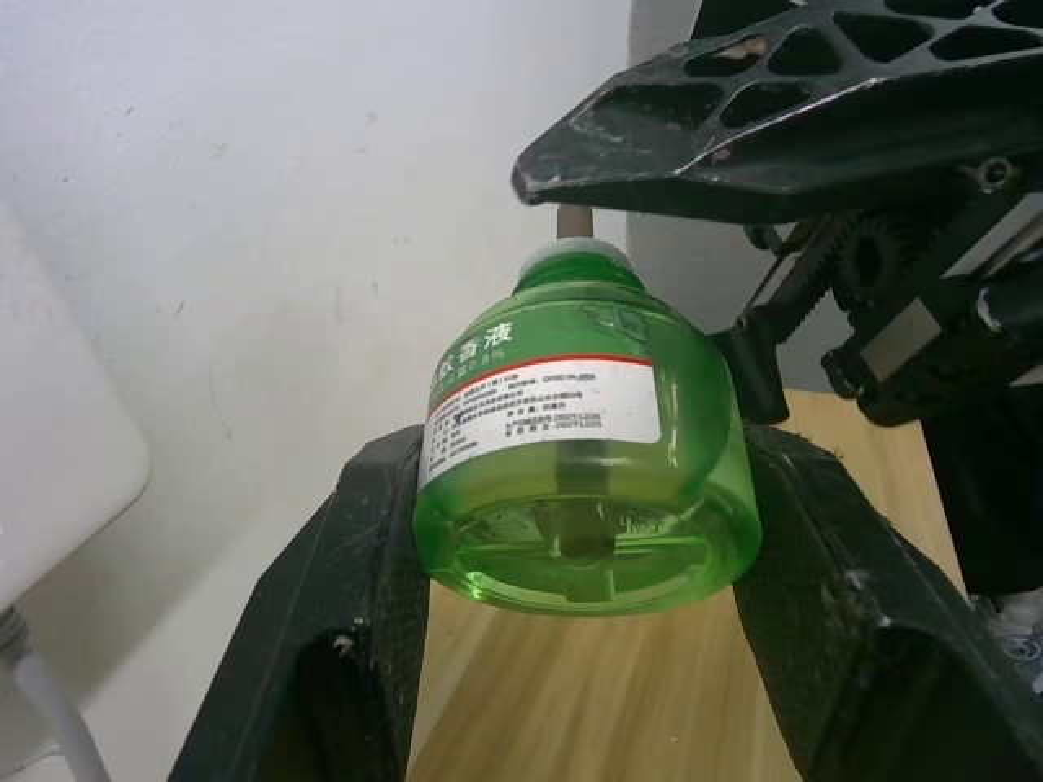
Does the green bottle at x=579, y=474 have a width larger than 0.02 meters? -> Yes.
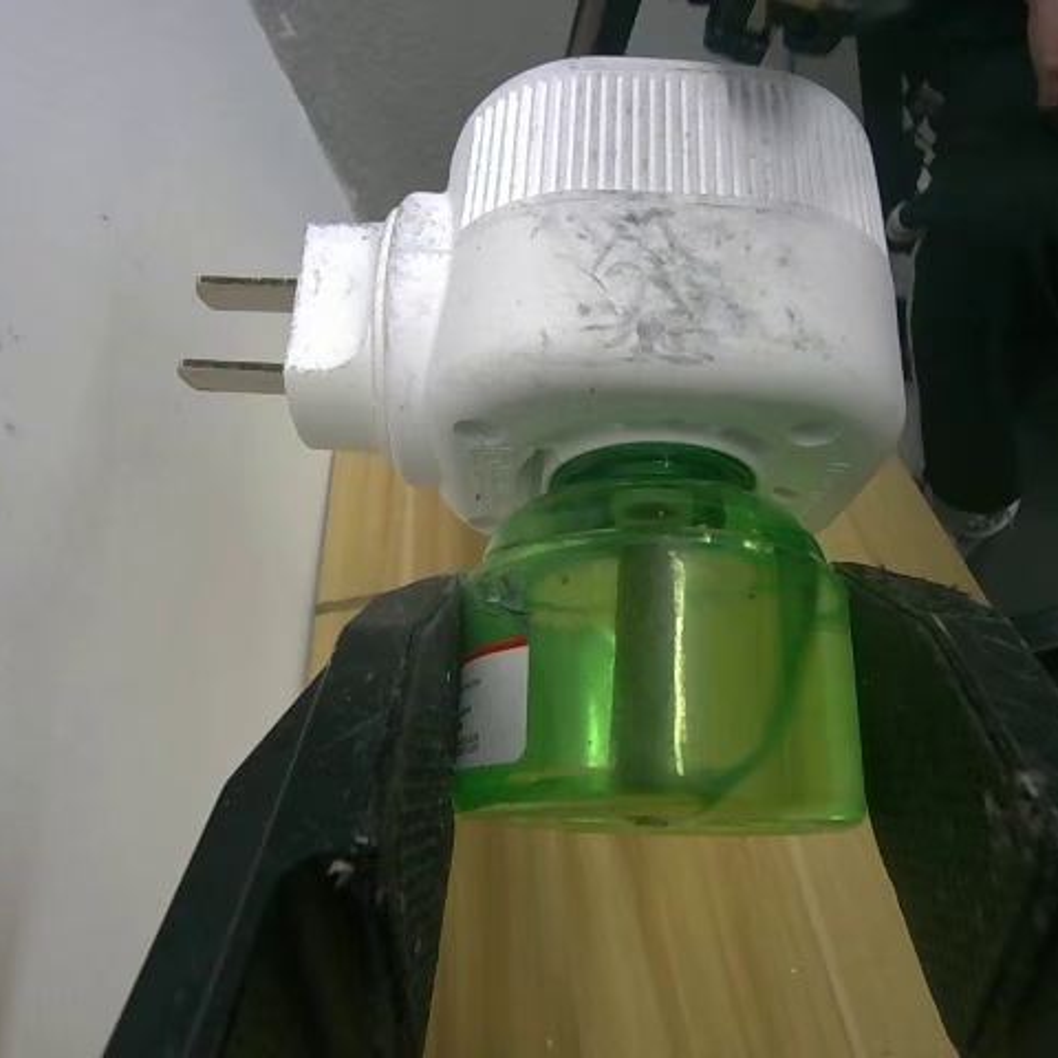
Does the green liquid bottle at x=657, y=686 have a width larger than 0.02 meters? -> Yes.
